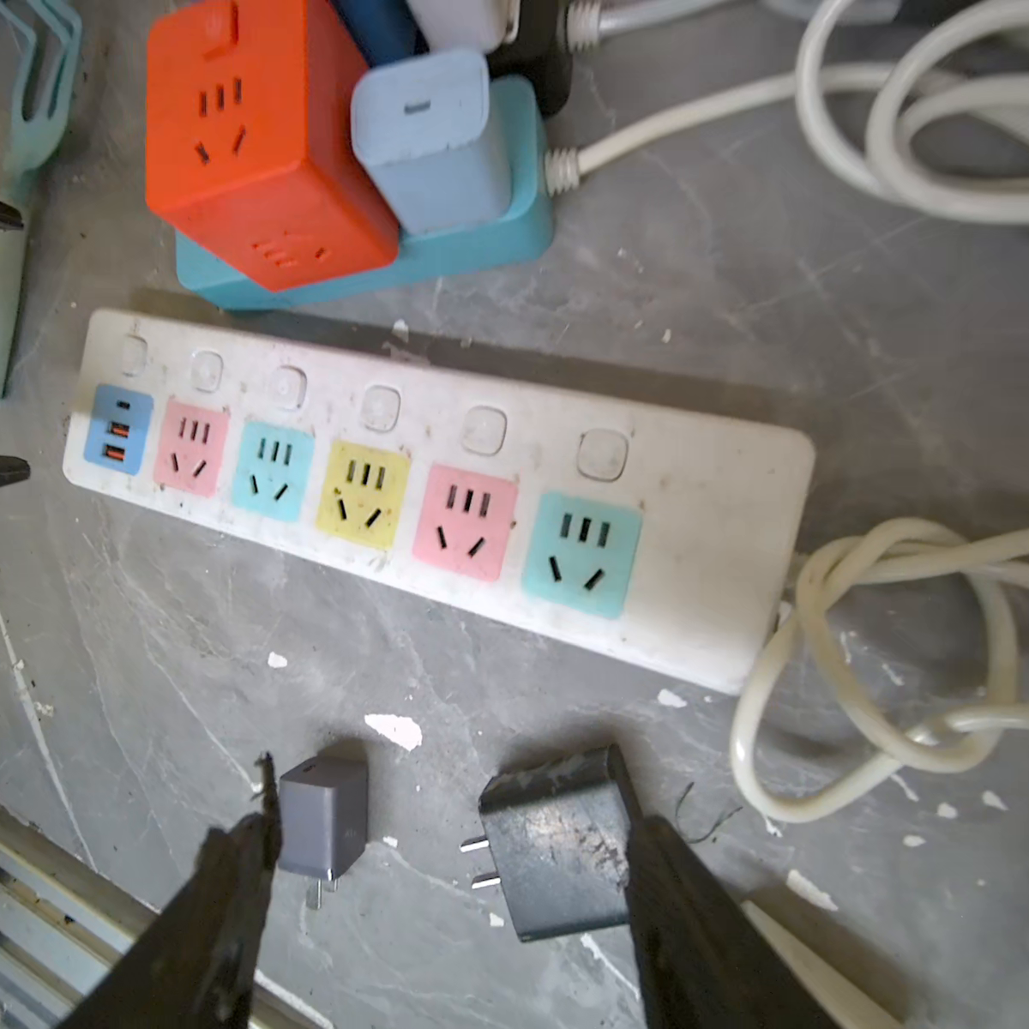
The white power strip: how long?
Somewhere around 293 mm.
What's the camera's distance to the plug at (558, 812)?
Estimated at 194 mm.
